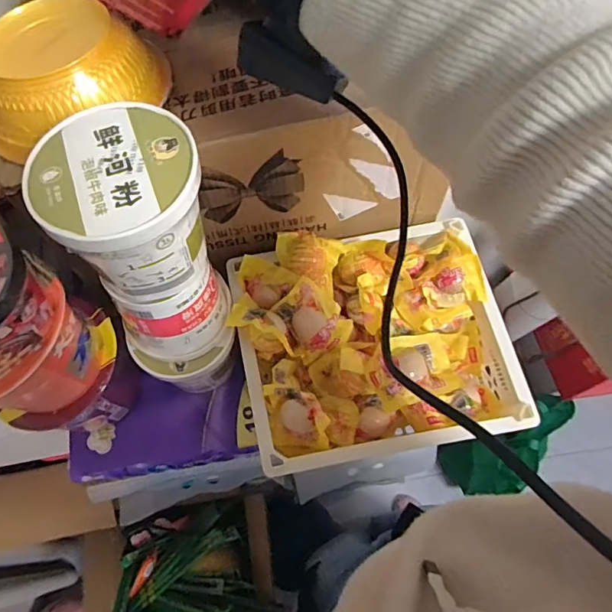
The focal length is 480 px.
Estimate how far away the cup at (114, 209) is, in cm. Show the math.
Edge pixels: (127, 101), (127, 291)
True span ≈ 14.4 cm
Span in pixels = 291 − 101 = 190 px
Distance from the camera = focal length × true span / span in pixels = 480 × 14.4 / 190 = 36.4 cm
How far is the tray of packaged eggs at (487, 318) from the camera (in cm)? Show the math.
Edge pixels: (245, 374), (505, 325)
True span ≈ 28.8 cm
Span in pixels = √((505 − 245)² + (374 − 325)²) = 265 px
Distance from the camera = focal length × true span / span in pixels = 480 × 28.8 / 265 = 52.2 cm
